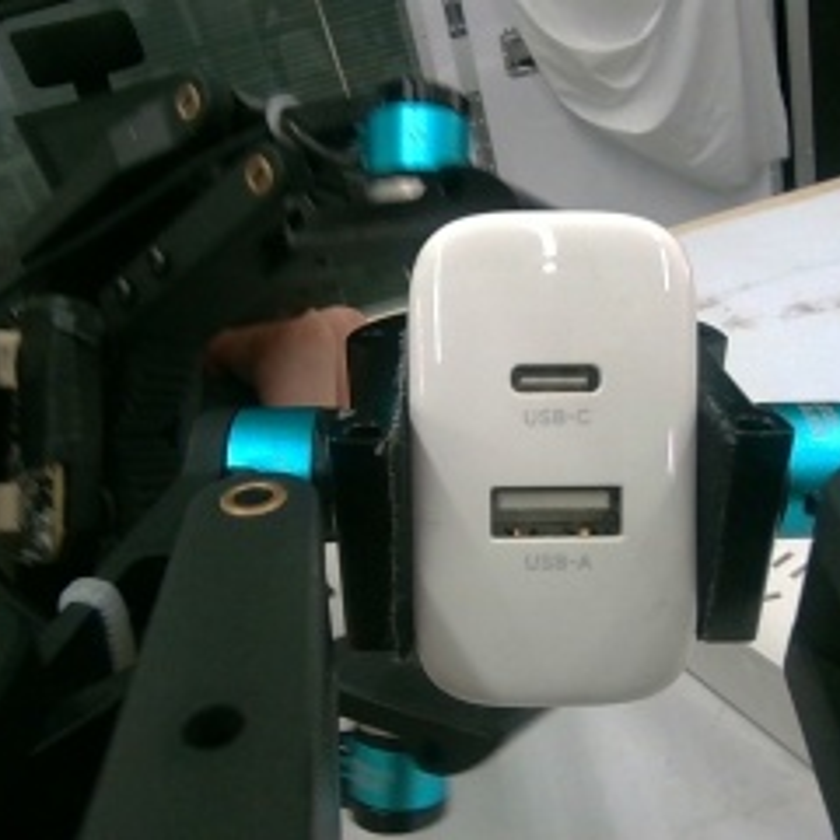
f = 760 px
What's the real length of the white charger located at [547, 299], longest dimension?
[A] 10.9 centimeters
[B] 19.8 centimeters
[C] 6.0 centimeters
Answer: C
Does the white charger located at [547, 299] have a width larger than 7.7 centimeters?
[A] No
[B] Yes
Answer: A
